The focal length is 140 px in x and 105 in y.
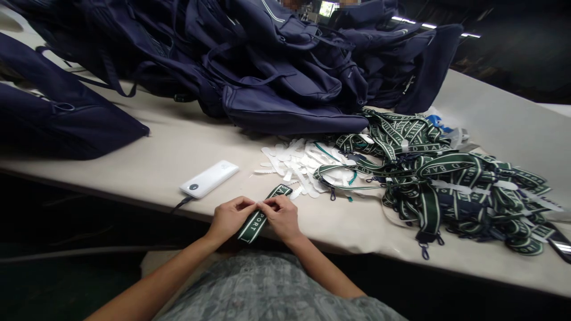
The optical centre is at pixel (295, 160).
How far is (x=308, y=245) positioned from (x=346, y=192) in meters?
0.222

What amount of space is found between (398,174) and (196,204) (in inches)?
23.58

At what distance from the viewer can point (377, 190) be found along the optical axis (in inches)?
18.90

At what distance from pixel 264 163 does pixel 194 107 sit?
1.668 ft

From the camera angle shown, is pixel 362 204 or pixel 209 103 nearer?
pixel 362 204

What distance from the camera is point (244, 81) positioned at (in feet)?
1.572

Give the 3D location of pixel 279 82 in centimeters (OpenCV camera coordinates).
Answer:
(-5.8, -37.3, 50.7)

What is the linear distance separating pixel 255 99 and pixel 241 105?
0.055 metres

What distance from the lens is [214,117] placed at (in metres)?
0.605

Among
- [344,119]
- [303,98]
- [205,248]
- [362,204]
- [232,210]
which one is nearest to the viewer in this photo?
[205,248]

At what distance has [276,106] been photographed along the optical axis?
428 millimetres

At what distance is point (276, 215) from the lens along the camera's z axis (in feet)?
1.034

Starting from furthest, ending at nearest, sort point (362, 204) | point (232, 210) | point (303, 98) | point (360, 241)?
point (303, 98)
point (362, 204)
point (360, 241)
point (232, 210)

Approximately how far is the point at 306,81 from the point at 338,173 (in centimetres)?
46.6

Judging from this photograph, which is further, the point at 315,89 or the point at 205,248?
the point at 315,89

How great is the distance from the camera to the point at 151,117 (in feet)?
1.785

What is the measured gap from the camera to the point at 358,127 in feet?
1.811

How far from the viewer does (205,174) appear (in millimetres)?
394

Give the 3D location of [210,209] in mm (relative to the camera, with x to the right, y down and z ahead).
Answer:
(-219, 169, 360)

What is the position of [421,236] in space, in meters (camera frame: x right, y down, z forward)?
(0.349, 0.279, 0.387)

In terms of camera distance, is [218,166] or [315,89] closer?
[218,166]

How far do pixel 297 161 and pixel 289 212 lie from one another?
0.242m

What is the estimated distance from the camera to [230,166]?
43.0cm
